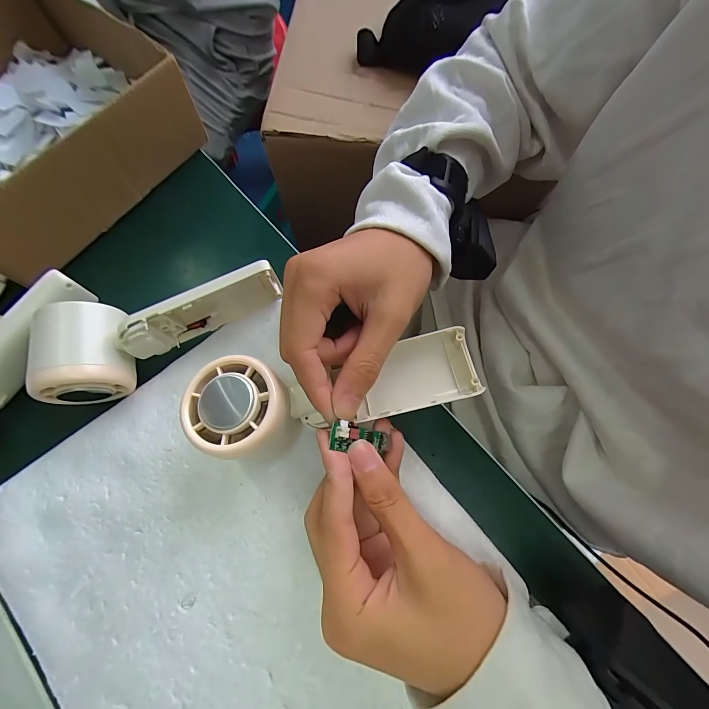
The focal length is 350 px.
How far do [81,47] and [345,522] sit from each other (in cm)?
46.6

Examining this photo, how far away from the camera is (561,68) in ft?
0.78

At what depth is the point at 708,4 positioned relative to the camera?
0.16 metres

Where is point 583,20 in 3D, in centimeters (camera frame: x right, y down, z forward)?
(14.5, -21.1, 22.0)

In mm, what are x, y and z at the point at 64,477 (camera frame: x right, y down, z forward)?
(-191, 81, 230)

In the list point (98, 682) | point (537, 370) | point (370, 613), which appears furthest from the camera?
point (537, 370)

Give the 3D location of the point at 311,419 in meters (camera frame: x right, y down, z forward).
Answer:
(-0.025, 0.038, 0.204)

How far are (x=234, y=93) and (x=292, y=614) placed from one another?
0.76 m

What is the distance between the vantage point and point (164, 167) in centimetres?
29.7

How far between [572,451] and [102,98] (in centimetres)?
49.4

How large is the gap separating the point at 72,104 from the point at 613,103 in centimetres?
40.2

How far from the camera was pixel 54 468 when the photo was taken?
0.23 metres

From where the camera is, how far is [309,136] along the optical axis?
33.2 cm

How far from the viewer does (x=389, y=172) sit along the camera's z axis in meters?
0.22

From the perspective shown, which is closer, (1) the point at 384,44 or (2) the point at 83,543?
(2) the point at 83,543

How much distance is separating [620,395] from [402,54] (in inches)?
15.63

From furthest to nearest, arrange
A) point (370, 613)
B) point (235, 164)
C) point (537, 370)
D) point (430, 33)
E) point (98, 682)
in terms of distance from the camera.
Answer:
point (235, 164) → point (430, 33) → point (537, 370) → point (98, 682) → point (370, 613)

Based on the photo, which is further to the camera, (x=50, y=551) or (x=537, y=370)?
(x=537, y=370)

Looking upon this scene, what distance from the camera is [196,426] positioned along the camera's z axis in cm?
18.6

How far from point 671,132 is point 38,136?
0.44m

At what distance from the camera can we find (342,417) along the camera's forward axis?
186mm

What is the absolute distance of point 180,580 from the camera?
213 millimetres
